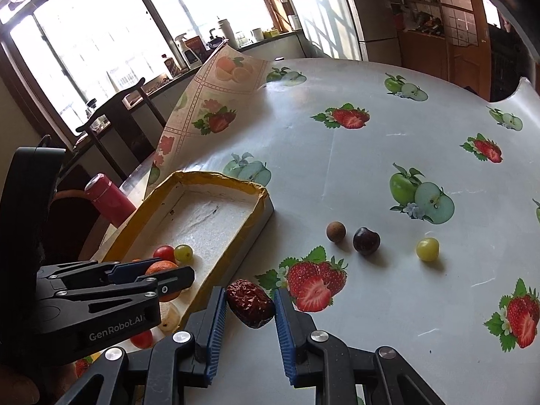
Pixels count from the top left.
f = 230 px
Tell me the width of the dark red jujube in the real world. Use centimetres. 2.0 centimeters
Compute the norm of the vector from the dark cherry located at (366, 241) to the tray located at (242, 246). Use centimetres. 13.4 centimeters
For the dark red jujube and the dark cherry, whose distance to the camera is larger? the dark cherry
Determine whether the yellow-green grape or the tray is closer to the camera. the yellow-green grape
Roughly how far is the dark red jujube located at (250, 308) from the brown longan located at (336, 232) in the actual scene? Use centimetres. 15.5 centimeters
